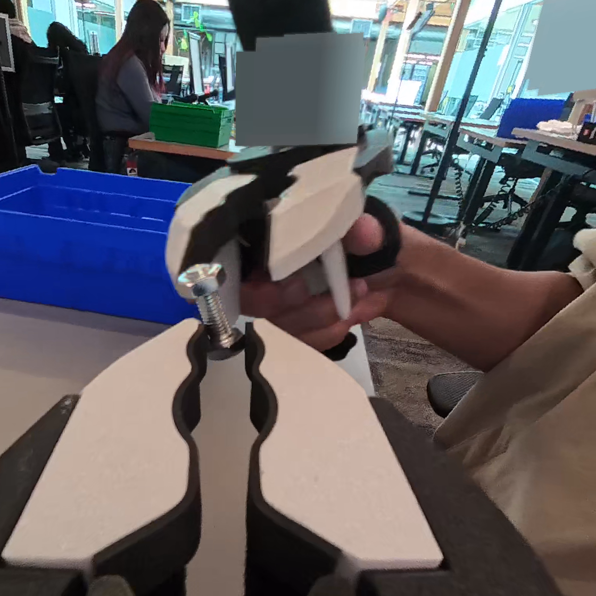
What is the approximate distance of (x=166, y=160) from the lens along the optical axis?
1861 millimetres

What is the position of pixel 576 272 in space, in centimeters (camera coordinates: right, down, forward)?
(20.8, -1.3, 38.2)

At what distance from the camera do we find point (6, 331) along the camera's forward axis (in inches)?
14.68

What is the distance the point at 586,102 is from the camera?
2625 mm

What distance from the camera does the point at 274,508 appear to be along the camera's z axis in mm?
66

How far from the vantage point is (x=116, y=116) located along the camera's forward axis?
209.0 cm

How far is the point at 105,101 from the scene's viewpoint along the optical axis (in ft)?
6.76

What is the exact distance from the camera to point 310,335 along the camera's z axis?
0.25 m

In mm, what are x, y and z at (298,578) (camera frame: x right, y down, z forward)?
(0, 46, 66)

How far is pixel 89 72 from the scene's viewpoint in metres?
2.13

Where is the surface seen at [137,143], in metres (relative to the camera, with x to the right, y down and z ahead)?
(-0.650, -0.588, 1.683)

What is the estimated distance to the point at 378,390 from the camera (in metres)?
1.67
